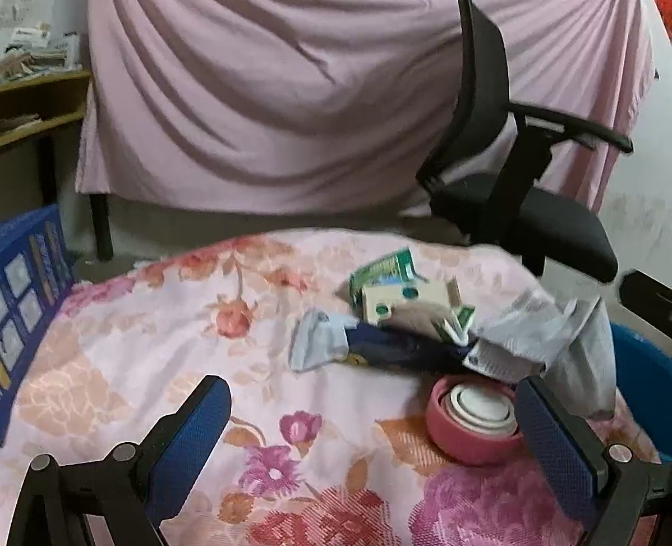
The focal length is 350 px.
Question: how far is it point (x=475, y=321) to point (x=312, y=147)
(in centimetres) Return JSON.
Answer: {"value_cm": 81.6}

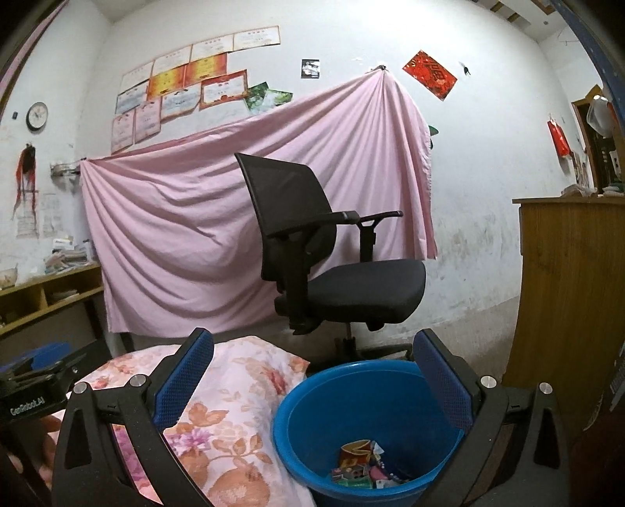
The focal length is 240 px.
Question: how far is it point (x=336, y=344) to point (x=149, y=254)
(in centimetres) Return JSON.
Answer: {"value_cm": 106.7}

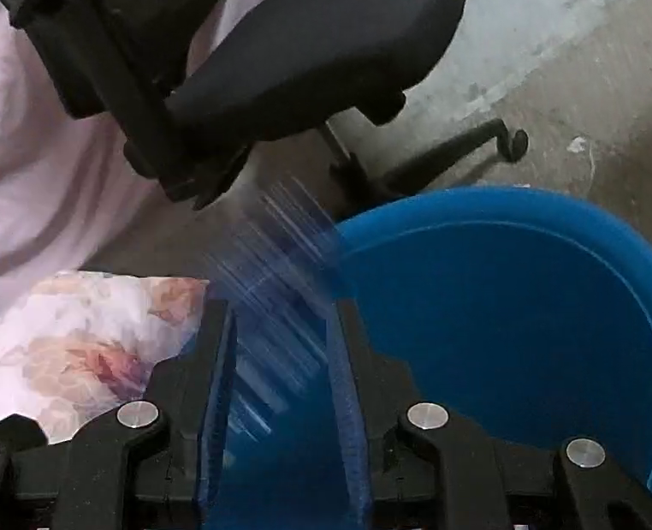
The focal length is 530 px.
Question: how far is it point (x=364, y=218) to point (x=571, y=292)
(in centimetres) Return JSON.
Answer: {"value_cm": 13.7}

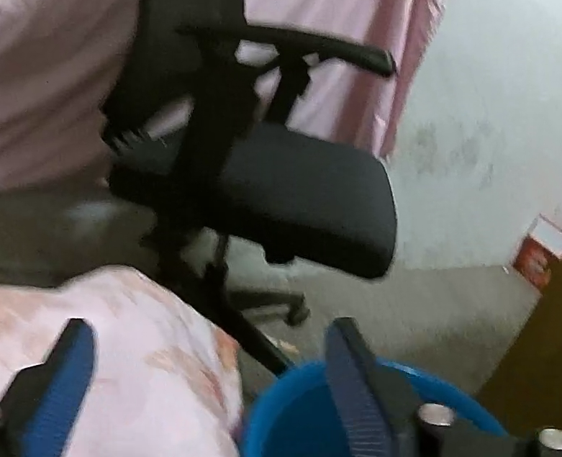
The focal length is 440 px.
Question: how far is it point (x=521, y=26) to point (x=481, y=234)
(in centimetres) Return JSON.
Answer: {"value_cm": 87.1}

